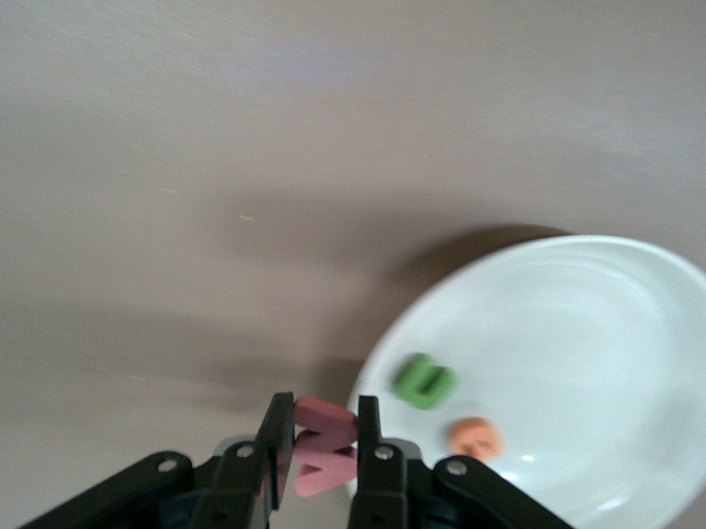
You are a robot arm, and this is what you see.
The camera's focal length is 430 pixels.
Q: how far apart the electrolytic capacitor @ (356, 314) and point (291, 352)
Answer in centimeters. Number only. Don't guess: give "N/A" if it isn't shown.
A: N/A
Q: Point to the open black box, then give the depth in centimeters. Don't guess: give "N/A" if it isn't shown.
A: N/A
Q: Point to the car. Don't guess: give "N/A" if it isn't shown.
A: N/A
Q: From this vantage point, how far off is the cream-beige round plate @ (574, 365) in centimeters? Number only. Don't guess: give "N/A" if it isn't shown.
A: 22.1
